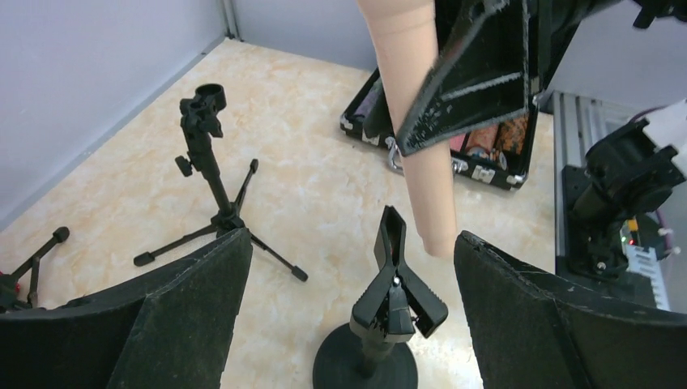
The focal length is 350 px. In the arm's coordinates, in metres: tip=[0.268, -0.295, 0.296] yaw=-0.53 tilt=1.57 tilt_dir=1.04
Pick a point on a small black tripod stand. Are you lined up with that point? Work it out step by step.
Small black tripod stand: at (201, 107)
Spot straight below the gripper: (349, 387)
Error right in the picture: about -0.146 m
Error up in the picture: about 0.207 m
Picture right, in the arm's axes = (cos(yaw), sin(yaw)) = (cos(-0.53), sin(-0.53)) = (0.863, -0.506)
Picture up, in the arm's axes = (-sin(yaw), cos(yaw)) = (0.506, 0.863)
Move = error right * picture right + error up * picture up = -0.146 * (0.863, -0.506) + 0.207 * (0.506, 0.863) = (-0.021, 0.253) m
Target = tip + move = (0.268, -0.295) + (-0.021, 0.253) = (0.247, -0.042) m
Length of the move = sqrt((-0.021)^2 + 0.253^2) = 0.254 m
Lined up (within 0.02 m)? 0.254 >= 0.02, so no
